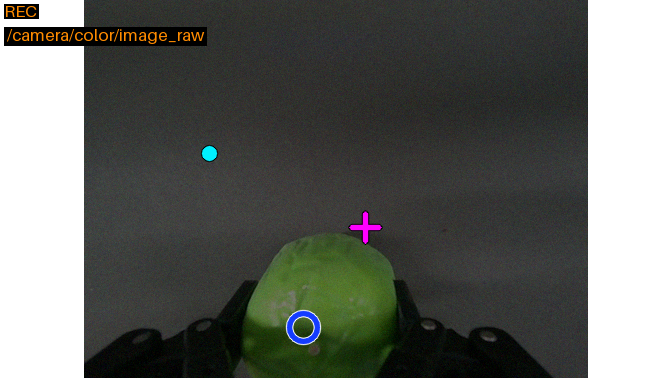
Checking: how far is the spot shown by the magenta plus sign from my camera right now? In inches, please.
6.9

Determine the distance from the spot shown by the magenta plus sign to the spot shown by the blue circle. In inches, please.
3.0

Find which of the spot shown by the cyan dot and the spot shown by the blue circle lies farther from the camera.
spot shown by the cyan dot

